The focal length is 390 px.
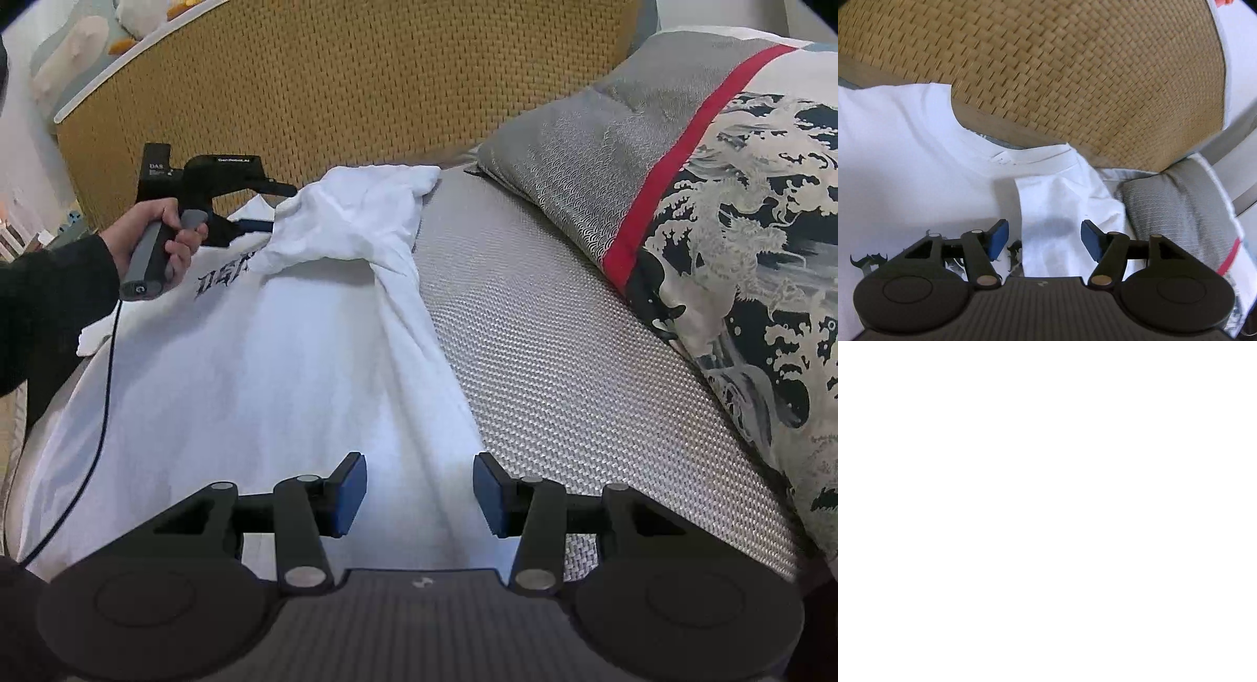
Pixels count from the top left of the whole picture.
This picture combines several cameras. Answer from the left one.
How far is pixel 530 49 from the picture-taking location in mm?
497

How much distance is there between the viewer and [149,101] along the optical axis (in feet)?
1.48

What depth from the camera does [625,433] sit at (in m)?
0.20

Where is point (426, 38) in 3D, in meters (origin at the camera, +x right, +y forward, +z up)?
(0.002, 0.480, 0.556)

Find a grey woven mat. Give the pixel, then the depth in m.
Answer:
[551,367], 0.244 m

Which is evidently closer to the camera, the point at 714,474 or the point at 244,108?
the point at 714,474

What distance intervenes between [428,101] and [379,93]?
0.08 metres

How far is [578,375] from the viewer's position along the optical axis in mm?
236

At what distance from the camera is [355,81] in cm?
51.5

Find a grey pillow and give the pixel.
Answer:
(603,157)

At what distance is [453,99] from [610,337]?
533mm

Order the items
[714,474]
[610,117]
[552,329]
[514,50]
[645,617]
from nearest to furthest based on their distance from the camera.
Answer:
[645,617] < [714,474] < [552,329] < [610,117] < [514,50]

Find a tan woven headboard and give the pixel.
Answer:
(341,95)

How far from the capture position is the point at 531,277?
1.027 feet

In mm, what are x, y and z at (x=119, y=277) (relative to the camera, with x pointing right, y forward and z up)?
(-279, 268, 85)

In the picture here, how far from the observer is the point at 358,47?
1.565 feet

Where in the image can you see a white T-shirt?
(272, 378)

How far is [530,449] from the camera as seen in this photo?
0.686 feet

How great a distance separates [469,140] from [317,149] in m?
0.26

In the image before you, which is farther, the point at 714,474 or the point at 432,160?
the point at 432,160

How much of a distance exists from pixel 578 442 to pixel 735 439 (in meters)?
0.11
